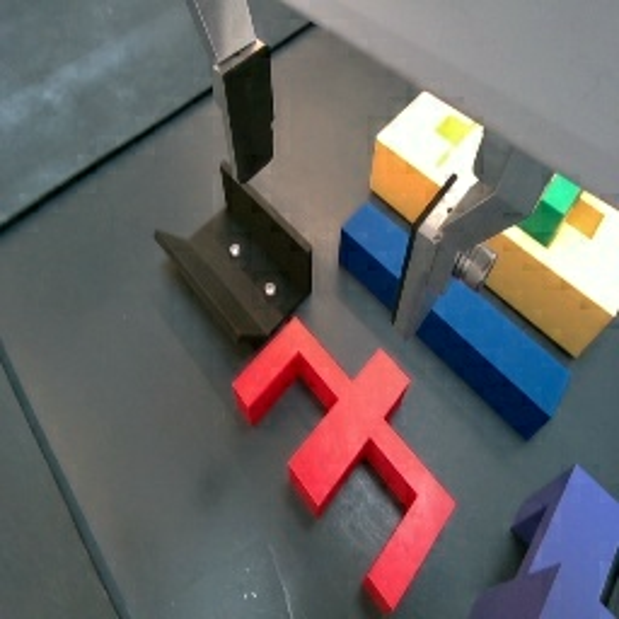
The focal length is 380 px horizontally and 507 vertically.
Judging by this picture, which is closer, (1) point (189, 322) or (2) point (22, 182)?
(1) point (189, 322)

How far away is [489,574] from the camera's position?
25.7 cm

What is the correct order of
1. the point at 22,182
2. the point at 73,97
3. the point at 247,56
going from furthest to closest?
1. the point at 73,97
2. the point at 22,182
3. the point at 247,56

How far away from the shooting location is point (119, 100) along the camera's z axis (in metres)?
0.443

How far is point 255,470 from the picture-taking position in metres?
0.287

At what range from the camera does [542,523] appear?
0.716 ft

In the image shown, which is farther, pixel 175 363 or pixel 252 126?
pixel 175 363

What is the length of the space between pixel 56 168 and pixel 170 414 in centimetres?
26.5

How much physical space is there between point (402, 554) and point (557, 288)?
206 mm

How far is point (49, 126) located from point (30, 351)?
0.204m

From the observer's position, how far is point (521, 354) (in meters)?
0.288

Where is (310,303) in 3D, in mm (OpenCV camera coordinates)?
(8, -4, 353)

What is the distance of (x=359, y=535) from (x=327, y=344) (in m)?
0.119

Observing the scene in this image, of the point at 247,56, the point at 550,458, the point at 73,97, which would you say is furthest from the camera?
the point at 73,97

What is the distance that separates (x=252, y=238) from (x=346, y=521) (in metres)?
0.216

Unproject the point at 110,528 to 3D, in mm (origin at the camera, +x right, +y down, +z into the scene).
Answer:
(-138, 118, 269)

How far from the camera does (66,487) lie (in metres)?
0.281

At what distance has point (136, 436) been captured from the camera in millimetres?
298

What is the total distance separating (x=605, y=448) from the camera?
0.294m

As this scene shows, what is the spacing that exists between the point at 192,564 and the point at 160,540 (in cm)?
2.7

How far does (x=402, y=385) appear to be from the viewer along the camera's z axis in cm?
28.5

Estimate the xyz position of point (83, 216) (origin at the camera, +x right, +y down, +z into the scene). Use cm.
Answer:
(-23.3, -7.4, 39.9)

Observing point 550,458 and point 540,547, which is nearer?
point 540,547
